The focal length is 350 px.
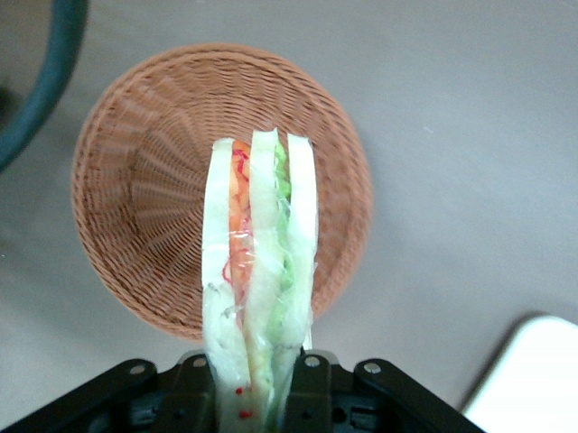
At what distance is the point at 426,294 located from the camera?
0.39 metres

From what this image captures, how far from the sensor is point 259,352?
112mm

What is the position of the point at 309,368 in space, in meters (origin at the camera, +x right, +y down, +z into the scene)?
(0.006, 0.047, 0.112)

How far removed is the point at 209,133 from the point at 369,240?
0.21 m

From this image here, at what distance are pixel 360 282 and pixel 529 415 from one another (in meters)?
0.25

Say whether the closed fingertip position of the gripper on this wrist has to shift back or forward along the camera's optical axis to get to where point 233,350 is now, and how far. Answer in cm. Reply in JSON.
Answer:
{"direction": "back", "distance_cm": 5.1}

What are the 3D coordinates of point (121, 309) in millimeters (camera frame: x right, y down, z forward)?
(-208, 108, 426)

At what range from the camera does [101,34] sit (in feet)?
1.21

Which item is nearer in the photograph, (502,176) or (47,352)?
(502,176)

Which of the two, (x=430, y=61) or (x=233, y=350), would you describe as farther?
(x=430, y=61)

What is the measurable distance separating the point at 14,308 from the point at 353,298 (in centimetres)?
42.1

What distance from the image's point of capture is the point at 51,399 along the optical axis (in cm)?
45.8

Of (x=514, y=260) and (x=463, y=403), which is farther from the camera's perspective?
(x=463, y=403)

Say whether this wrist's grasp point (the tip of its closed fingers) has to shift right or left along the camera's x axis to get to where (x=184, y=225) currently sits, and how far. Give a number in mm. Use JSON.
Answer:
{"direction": "left", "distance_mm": 106}

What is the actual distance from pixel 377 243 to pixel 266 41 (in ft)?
0.79

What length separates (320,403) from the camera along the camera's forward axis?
89 millimetres

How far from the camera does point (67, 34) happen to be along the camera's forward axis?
371 millimetres

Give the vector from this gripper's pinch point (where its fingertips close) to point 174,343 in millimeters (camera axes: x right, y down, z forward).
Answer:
(-131, 97, 264)

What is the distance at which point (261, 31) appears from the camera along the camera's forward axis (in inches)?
13.98

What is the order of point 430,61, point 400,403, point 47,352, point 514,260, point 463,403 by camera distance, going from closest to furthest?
point 400,403, point 430,61, point 514,260, point 463,403, point 47,352

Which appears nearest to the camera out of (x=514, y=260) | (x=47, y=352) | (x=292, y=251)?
(x=292, y=251)

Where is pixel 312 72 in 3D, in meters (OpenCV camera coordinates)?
(0.021, -0.153, 0.358)

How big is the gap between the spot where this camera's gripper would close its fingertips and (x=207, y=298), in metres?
0.05

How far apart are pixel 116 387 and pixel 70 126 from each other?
0.38m

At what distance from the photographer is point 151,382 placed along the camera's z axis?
111 mm

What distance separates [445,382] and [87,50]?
547mm

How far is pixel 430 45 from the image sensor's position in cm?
34.5
